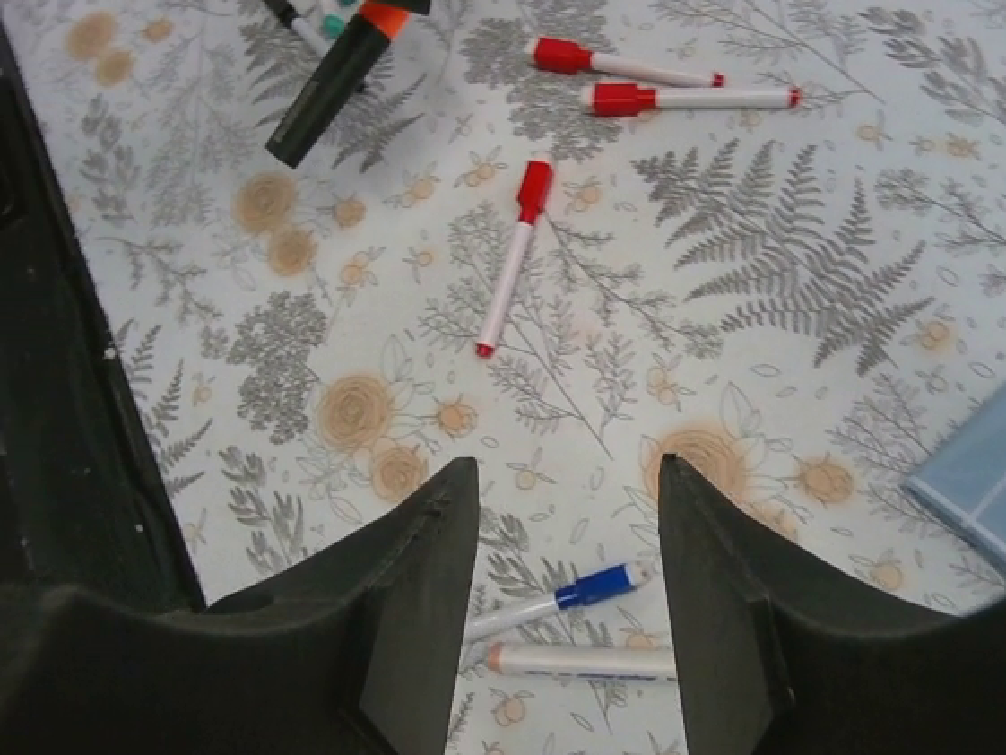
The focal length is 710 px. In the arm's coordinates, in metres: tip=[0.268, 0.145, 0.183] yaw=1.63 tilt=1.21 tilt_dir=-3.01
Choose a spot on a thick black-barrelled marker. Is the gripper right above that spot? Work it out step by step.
Thick black-barrelled marker: pixel (368, 34)
Where the gripper would land: (645, 551)
Offset right in the image ~ -0.105 m
Offset up in the image ~ 0.214 m
Image right, in the arm's axes = (cos(yaw), sin(yaw)) = (cos(1.63), sin(1.63)) = (-0.059, 0.998)
Image up, in the arm's axes = (-sin(yaw), cos(yaw)) = (-0.998, -0.059)
Move = offset right * image right + offset up * image up = -0.105 * (-0.059, 0.998) + 0.214 * (-0.998, -0.059) = (-0.207, -0.117) m
New position = tip + move = (0.268, 0.145) + (-0.207, -0.117) = (0.061, 0.028) m
Distance to move = sqrt((-0.207)**2 + (-0.117)**2) = 0.238 m
Lined up (within 0.02 m)? 0.238 >= 0.02, so no
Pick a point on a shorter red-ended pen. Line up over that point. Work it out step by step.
Shorter red-ended pen: pixel (607, 99)
Where the gripper would land: (645, 551)
Offset right in the image ~ -0.011 m
Offset up in the image ~ 0.227 m
Image right, in the arm's axes = (cos(yaw), sin(yaw)) = (cos(1.63), sin(1.63)) = (-0.059, 0.998)
Image up, in the arm's axes = (-sin(yaw), cos(yaw)) = (-0.998, -0.059)
Move = offset right * image right + offset up * image up = -0.011 * (-0.059, 0.998) + 0.227 * (-0.998, -0.059) = (-0.226, -0.024) m
New position = tip + move = (0.268, 0.145) + (-0.226, -0.024) = (0.042, 0.121) m
Distance to move = sqrt((-0.226)**2 + (-0.024)**2) = 0.227 m
Lined up to begin with (within 0.02 m)? 0.227 >= 0.02, so no
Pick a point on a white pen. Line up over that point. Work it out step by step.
White pen: pixel (540, 171)
Where the gripper would land: (645, 551)
Offset right in the image ~ -0.045 m
Offset up in the image ~ 0.188 m
Image right, in the arm's axes = (cos(yaw), sin(yaw)) = (cos(1.63), sin(1.63)) = (-0.059, 0.998)
Image up, in the arm's axes = (-sin(yaw), cos(yaw)) = (-0.998, -0.059)
Move = offset right * image right + offset up * image up = -0.045 * (-0.059, 0.998) + 0.188 * (-0.998, -0.059) = (-0.185, -0.056) m
New position = tip + move = (0.268, 0.145) + (-0.185, -0.056) = (0.083, 0.089) m
Distance to move = sqrt((-0.185)**2 + (-0.056)**2) = 0.193 m
Lined up to begin with (within 0.02 m)? 0.193 >= 0.02, so no
